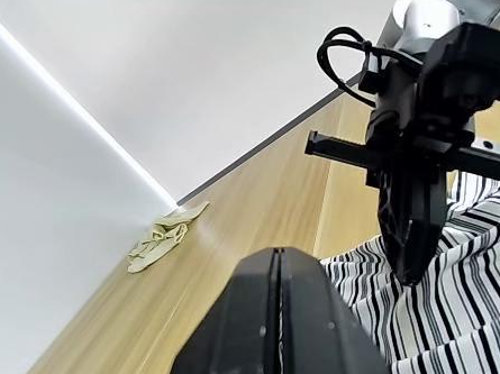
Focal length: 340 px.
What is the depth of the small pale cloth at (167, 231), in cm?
82.5
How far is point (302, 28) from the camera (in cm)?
80.5
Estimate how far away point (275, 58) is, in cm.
84.7
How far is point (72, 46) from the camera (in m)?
0.88
